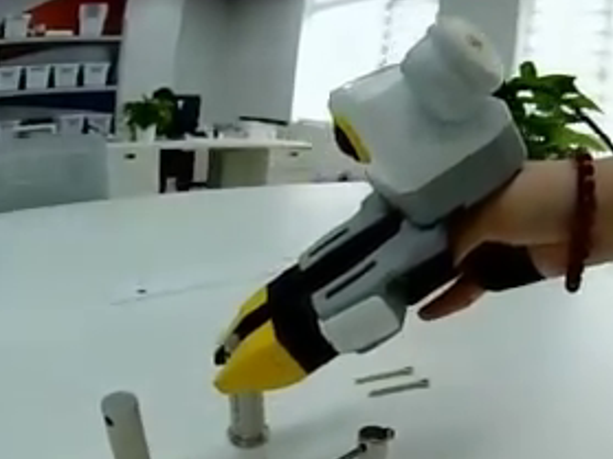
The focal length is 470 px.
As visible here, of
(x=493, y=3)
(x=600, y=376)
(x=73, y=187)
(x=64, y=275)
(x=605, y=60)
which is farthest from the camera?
(x=493, y=3)

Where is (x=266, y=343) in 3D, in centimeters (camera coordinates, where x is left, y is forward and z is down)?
(1.9, 20.9, 5.2)

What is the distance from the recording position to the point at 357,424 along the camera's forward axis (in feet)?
0.960

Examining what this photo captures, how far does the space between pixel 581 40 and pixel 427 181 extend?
2702 millimetres

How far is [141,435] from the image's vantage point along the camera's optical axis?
204 millimetres

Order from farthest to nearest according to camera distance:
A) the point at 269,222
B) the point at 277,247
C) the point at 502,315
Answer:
1. the point at 269,222
2. the point at 277,247
3. the point at 502,315

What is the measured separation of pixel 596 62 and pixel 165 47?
4.628 meters

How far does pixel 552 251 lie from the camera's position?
0.668 ft

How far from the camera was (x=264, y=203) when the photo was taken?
3.392 feet

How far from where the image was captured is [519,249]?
21.2 centimetres

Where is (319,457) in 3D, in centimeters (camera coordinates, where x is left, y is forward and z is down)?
(-0.6, 25.8, 13.8)

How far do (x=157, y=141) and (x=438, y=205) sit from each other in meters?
3.312

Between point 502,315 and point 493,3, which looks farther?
point 493,3

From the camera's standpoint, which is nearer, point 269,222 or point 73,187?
point 269,222

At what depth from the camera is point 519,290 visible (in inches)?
22.71

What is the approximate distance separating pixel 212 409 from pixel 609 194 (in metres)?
0.276

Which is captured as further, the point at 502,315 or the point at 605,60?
the point at 605,60

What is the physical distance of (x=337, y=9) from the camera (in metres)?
4.014

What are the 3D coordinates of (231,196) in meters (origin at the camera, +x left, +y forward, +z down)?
(0.176, 1.092, -0.079)

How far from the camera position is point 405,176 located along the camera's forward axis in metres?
0.183

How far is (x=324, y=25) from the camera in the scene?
13.697 feet

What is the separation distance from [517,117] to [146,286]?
699 millimetres

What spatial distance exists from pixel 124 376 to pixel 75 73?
5.215 m
